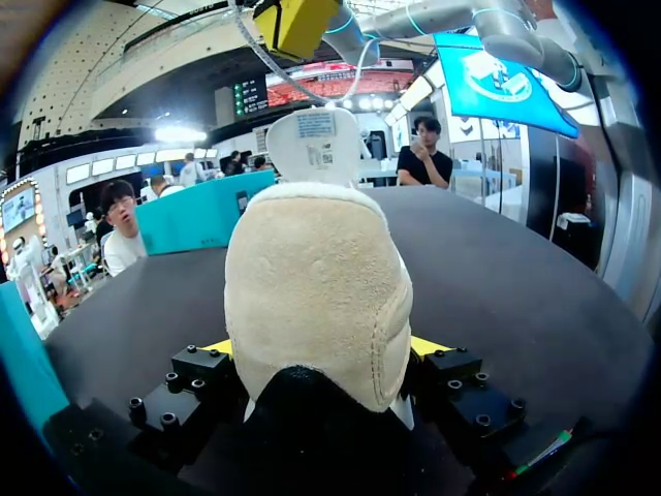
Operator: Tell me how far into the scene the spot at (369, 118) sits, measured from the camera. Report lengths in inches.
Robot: 208.6 inches
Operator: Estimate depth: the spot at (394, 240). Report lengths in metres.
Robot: 0.345 metres
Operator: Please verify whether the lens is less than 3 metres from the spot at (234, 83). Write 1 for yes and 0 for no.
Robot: 0
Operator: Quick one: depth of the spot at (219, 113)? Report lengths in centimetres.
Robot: 480.1 centimetres
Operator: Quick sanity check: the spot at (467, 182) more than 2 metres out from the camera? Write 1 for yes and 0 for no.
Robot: 1
